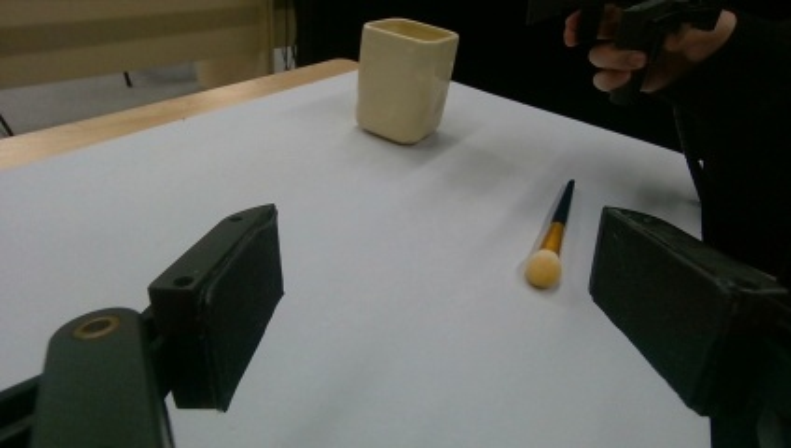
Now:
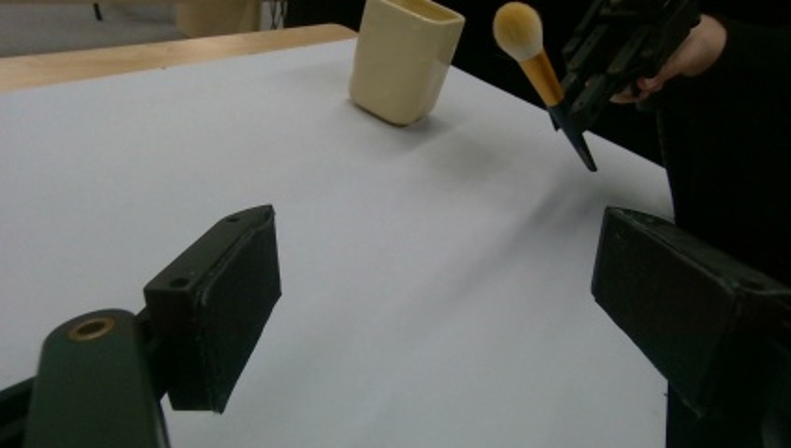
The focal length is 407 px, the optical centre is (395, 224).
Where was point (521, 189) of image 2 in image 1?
[534, 191]
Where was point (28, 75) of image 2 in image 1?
[68, 141]
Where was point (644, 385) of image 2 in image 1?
hidden
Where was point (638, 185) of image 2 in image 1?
[658, 175]
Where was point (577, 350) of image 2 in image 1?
[605, 344]
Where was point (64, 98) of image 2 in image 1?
[97, 156]
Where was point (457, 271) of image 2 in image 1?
[475, 277]
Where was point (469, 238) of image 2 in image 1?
[484, 243]
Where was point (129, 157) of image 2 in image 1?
[157, 202]
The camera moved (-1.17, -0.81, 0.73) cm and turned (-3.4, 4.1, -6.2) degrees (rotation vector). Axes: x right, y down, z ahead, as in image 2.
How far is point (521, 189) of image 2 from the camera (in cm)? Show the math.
Same point in image 1: (534, 191)
Lens distortion: small
With the camera's turn undone = (534, 191) rotated by (3.4, -4.1, 6.2) degrees = (507, 181)
Shift in x = 507 − 521 = -14 px
Pixels from centre = 507 − 395 = 112 px
Depth = (focal length × move right − pixels from centre × move ahead) / shift = (407 × (-1.17) − 112 × 0.73) / (-14) = (-476.19 − 81.76) / (-14) = -557.95 / (-14) = 39.9 cm
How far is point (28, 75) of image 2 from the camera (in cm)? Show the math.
Same point in image 1: (68, 141)
Lens distortion: small
With the camera's turn undone = (68, 141) rotated by (3.4, -4.1, 6.2) degrees = (24, 70)
Shift in y = 70 − 75 = -5 px, too small to triangulate
Estimated depth ≈ 35.9 cm
